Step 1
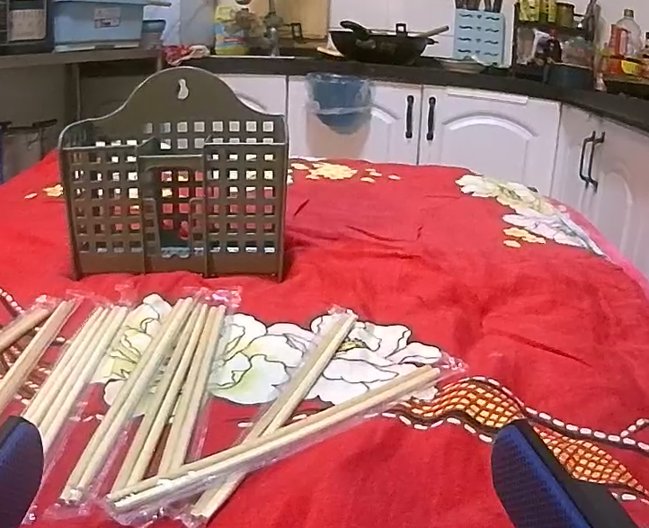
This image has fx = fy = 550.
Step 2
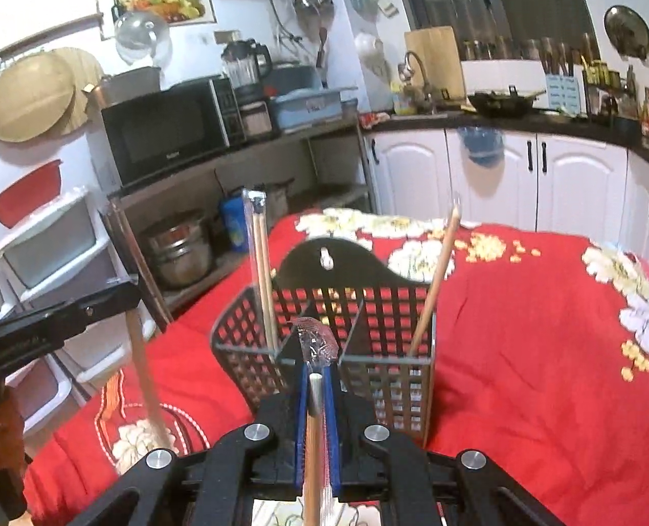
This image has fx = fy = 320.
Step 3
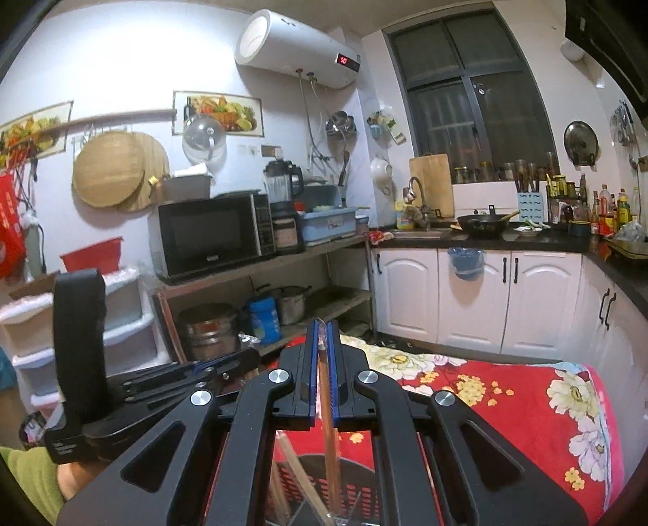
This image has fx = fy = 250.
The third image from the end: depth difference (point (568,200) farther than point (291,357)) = 99 centimeters
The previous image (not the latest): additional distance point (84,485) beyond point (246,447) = 15 centimeters
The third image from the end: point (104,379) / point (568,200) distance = 129 centimeters
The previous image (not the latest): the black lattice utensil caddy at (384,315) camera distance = 26 centimeters
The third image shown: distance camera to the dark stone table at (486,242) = 102 centimeters
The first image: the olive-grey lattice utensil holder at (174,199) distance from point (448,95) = 128 centimeters
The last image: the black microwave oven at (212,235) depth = 85 centimeters
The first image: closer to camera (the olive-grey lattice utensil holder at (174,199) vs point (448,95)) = the olive-grey lattice utensil holder at (174,199)
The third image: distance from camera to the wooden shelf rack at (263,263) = 98 centimeters
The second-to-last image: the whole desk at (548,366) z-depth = 25 centimeters
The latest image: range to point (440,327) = 132 centimeters
